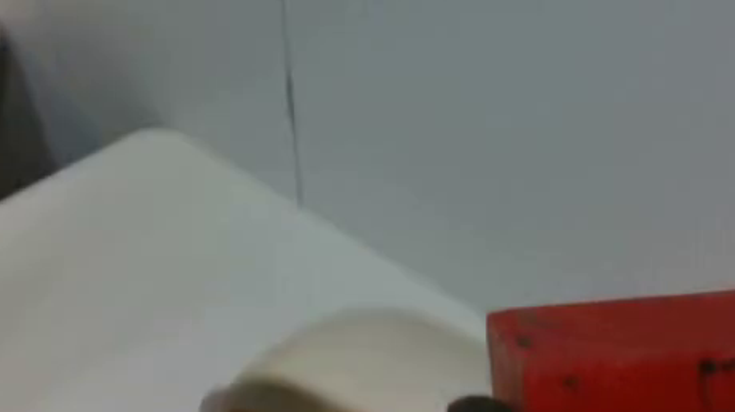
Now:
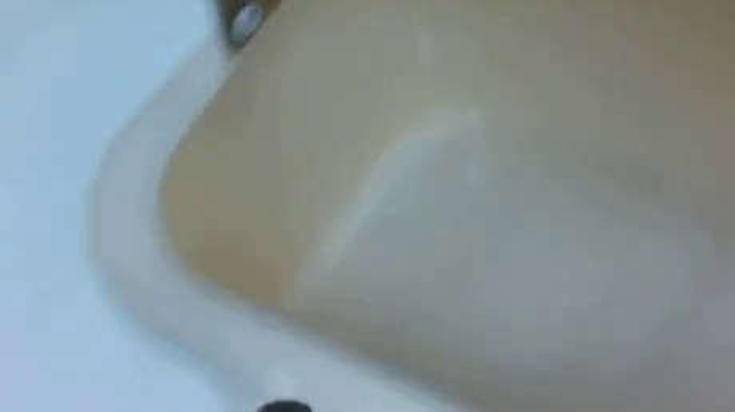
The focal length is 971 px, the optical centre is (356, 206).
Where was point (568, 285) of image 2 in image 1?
out of view
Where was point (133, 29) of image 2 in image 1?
[153, 395]
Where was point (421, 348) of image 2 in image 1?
out of view
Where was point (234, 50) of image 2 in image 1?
out of view
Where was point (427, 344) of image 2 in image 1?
out of view
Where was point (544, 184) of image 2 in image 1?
out of view
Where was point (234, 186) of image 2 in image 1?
out of view
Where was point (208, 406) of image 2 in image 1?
out of view
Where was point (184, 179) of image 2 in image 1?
out of view
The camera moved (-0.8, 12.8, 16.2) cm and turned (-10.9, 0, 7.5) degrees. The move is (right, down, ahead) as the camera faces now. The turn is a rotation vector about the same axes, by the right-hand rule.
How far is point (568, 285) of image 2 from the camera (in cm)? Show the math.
Match in image 1: out of view, so can't triangulate
Depth by eye ≈ 43.9 cm
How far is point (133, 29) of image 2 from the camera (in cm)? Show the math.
Match in image 1: (153, 395)
Lens distortion: small
Without the rotation = (153, 395) rotated by (10.9, 0, -7.5) degrees = (171, 233)
Parallax in y = 233 - 29 = 204 px
Pixels from centre = 233 - 206 = 27 px
Depth = (focal length × move down - pixels from centre × move ahead) / parallax = (971 × 12.8 - 27 × 16.2) / 204 = (12428.8 - 437.4) / 204 = 11991.4 / 204 = 58.8 cm
